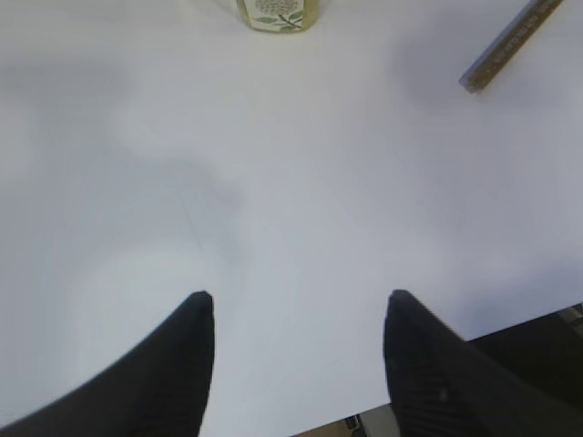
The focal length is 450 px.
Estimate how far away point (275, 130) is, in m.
0.337
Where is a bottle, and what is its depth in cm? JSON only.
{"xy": [266, 15], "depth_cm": 30.4}
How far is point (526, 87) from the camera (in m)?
0.335
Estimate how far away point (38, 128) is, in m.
0.338
